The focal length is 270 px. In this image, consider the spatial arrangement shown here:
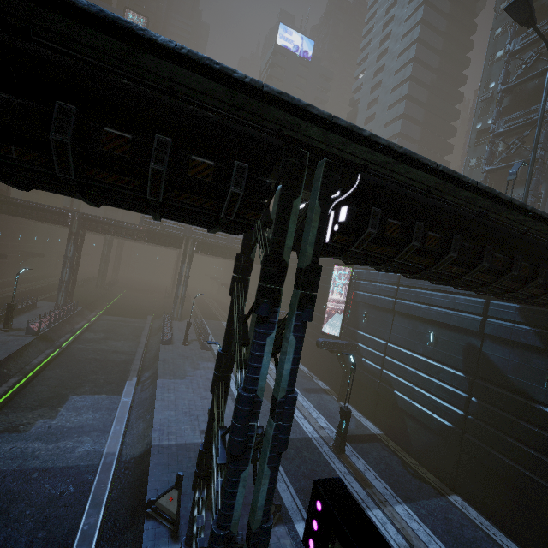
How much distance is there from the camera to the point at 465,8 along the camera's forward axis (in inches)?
1823

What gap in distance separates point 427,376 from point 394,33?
59.1 m

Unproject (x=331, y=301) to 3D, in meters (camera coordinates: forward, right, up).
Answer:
(27.20, 5.74, -2.76)

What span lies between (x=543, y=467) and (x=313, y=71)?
8383 cm

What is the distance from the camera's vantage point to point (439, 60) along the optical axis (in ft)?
146

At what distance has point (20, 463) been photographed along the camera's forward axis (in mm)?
12156

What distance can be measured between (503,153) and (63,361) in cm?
4315

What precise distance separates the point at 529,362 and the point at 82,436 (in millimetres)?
22231

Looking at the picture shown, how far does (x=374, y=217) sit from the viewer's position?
20.0ft

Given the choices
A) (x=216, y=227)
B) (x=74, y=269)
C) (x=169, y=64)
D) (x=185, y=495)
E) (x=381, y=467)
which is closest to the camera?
(x=169, y=64)

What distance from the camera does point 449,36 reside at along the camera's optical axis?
1785 inches

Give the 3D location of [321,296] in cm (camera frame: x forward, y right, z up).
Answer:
(2909, 505, -241)

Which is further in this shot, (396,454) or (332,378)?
(332,378)

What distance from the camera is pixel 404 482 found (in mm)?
14125

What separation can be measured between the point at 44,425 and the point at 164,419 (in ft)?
20.4

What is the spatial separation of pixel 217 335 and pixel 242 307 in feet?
96.6

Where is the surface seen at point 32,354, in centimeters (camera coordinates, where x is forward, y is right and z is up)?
(2209, -1944, -646)

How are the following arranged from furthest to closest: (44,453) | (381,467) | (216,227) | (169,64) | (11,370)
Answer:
(11,370), (381,467), (44,453), (216,227), (169,64)

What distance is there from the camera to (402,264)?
24.7 ft

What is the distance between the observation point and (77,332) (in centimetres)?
2914

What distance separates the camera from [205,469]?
8.26 metres

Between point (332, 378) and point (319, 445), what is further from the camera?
point (332, 378)

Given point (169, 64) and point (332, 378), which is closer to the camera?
point (169, 64)
